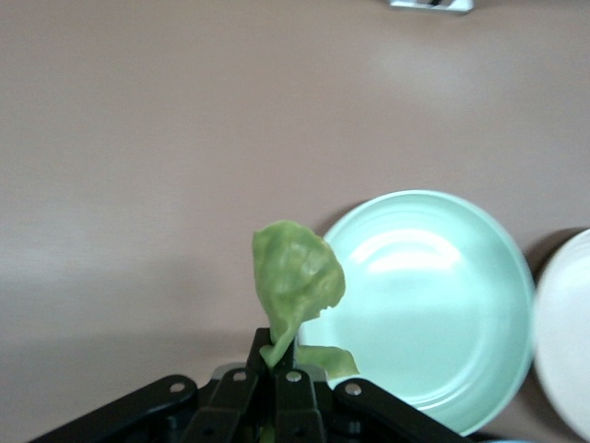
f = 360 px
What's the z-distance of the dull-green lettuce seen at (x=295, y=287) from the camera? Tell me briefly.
About 155 millimetres.
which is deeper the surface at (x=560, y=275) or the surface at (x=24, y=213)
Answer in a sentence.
The surface at (x=560, y=275) is more distant.
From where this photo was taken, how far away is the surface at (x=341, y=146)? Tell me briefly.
Looks like 309 millimetres.
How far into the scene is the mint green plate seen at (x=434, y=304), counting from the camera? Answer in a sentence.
It's 300 millimetres away.
